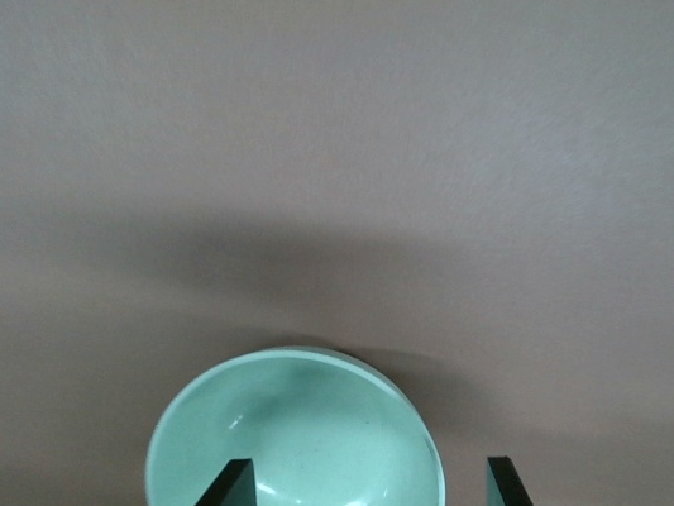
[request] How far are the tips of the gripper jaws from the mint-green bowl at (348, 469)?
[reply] 10.7 centimeters.
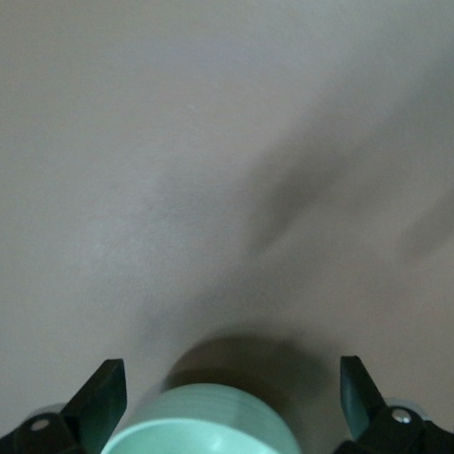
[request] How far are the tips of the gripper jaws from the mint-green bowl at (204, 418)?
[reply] 5.8 centimeters.
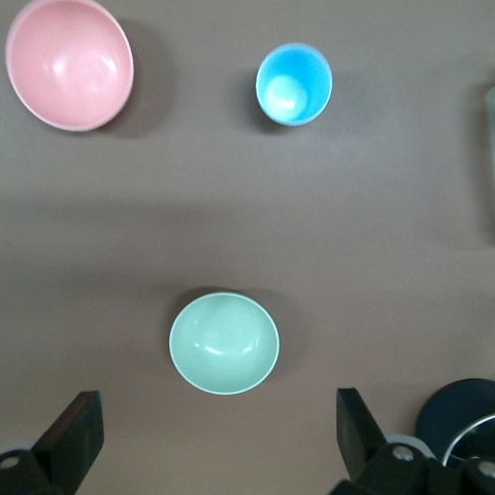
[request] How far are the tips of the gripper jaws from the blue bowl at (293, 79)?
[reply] 39.8 centimeters.
